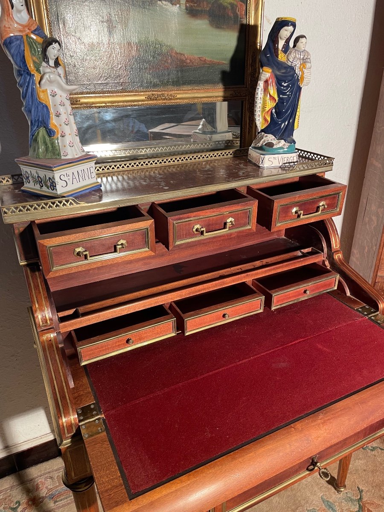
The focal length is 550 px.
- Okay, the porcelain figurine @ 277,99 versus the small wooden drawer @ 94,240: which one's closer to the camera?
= small wooden drawer
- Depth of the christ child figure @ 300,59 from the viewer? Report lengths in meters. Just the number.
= 1.211
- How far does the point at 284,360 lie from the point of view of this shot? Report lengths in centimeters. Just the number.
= 112.2
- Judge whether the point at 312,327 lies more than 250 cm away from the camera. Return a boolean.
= False
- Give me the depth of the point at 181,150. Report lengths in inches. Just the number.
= 52.0
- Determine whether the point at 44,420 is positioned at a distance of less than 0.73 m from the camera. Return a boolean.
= False
